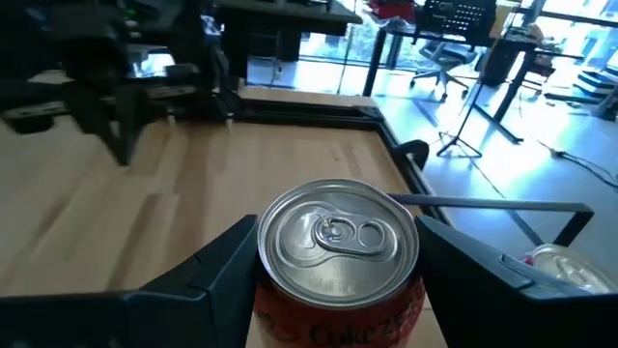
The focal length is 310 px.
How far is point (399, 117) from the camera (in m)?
2.88
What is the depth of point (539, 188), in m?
2.24
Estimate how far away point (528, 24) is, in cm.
255.8
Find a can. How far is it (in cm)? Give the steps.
Pixel: (340, 293)
Opposite edges: (263, 264), (416, 262)
Span in the image = √((416 - 263)² + (264 - 262)²) = 153 px
Real span ≈ 4.4 cm
Distance from the camera = focal length × real span / span in the image = 310 × 4.4 / 153 = 8.9 cm
